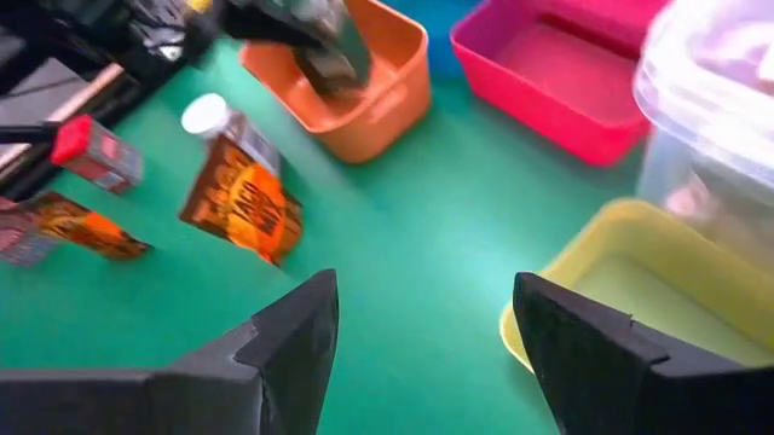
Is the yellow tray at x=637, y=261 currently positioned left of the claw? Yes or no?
No.
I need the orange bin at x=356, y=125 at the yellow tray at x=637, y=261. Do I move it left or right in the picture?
Right.
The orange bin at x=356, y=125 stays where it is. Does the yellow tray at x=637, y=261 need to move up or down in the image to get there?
Up.
